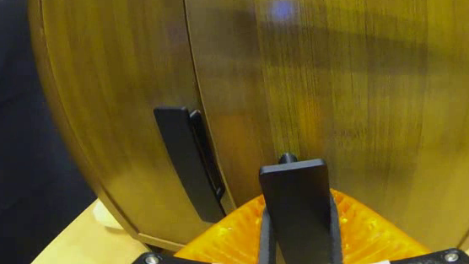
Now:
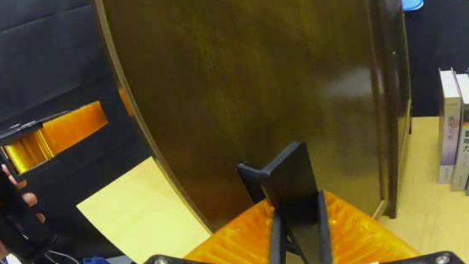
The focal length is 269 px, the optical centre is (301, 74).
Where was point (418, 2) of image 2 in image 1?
hidden
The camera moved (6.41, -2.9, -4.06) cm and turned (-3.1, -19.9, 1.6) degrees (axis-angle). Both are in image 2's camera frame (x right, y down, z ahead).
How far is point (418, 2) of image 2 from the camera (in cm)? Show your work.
Same point in image 1: hidden, so can't triangulate
Depth by eye: about 38.4 cm
